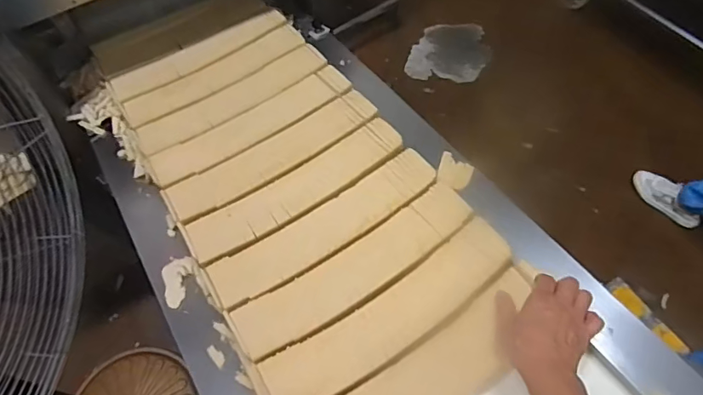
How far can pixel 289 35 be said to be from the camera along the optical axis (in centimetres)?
98.0

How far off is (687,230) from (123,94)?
1.995m

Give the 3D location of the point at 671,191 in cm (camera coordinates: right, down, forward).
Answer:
(123.8, -2.5, 183.3)

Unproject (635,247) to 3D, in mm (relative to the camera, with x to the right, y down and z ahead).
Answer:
(1131, 198, 1886)

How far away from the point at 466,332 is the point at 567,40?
7.779 feet

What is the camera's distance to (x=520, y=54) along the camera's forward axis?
244.2 cm

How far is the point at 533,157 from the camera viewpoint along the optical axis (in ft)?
6.797

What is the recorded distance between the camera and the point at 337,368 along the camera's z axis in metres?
0.586

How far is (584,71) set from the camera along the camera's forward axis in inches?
93.96

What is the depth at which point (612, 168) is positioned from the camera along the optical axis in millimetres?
2025

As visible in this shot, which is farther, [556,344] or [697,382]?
[697,382]

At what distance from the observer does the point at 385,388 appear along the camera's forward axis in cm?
57.1

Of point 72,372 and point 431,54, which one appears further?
point 431,54

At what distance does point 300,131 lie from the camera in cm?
81.5

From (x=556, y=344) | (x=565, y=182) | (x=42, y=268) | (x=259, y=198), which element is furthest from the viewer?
(x=565, y=182)

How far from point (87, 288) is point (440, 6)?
2211mm

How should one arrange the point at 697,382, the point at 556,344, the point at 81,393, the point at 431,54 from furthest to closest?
the point at 431,54
the point at 81,393
the point at 697,382
the point at 556,344

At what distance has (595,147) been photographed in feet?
6.876

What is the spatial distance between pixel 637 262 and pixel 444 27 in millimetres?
1361

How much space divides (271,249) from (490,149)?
160.2 cm

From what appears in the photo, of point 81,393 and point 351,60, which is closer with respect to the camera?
point 351,60

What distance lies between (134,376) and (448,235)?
51.47 inches

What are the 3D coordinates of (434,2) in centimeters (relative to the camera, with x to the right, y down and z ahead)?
(46.6, -109.2, 265.6)
